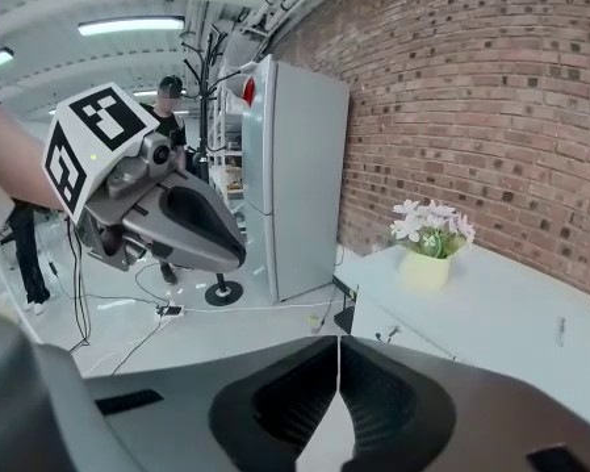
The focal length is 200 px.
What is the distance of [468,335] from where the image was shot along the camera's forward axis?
26.5 cm

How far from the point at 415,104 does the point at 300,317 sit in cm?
148.9

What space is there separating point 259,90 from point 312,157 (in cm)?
49.3

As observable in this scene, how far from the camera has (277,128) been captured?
102.4cm

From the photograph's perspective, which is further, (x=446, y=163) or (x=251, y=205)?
(x=251, y=205)

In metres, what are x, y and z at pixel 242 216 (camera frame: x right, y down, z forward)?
(-0.679, -0.252, 2.597)

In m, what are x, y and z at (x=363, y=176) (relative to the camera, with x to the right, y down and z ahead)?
(0.443, -0.400, 1.239)

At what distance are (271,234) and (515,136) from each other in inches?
52.32

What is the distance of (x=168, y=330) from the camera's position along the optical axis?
3.972ft

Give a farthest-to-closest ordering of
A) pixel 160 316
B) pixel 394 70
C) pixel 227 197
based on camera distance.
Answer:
pixel 227 197, pixel 160 316, pixel 394 70

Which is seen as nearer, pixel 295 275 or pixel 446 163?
pixel 446 163

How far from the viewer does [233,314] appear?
137.8 cm

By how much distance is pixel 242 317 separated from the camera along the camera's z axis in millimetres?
1351

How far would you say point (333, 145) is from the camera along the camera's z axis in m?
1.218

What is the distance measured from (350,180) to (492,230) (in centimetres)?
96.9

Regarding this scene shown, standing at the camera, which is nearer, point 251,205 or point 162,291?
point 251,205

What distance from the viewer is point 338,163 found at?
1.288 m

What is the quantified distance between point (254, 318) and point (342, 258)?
2.650ft

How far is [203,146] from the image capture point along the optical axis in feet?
3.883

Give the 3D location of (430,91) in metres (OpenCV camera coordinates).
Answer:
(0.624, -0.731, 0.704)

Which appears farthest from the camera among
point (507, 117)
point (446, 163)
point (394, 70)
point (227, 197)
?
point (227, 197)

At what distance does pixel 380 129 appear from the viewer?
1.041 m

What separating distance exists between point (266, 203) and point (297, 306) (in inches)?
30.92
